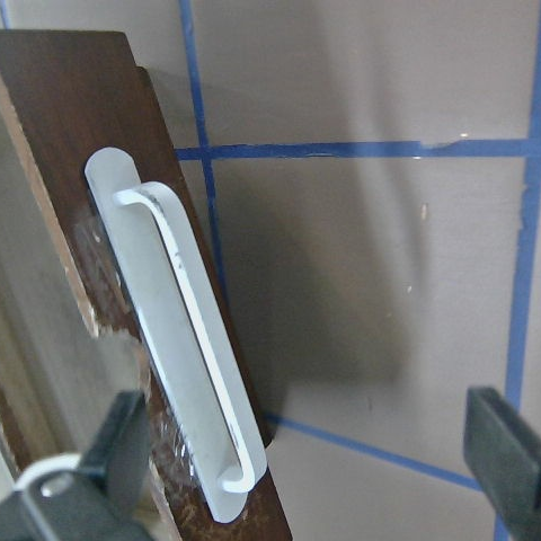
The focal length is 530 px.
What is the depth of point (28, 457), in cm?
31.8
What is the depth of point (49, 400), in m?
0.334
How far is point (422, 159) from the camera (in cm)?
31.9
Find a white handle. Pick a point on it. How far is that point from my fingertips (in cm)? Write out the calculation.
Where the fingertips would meet: at (305, 396), depth ~ 15.9 cm
White handle: at (143, 216), depth ~ 25.0 cm
Ahead = object depth - fingertip depth = 25.0 - 15.9 = 9.1 cm
Right of the fingertips ~ -7.0 cm
Down from the fingertips ~ -6.3 cm
Straight-line distance = sqrt(ahead**2 + right**2 + down**2) = sqrt(9.1**2 + (-7.0)**2 + (-6.3)**2) = 13.1 cm
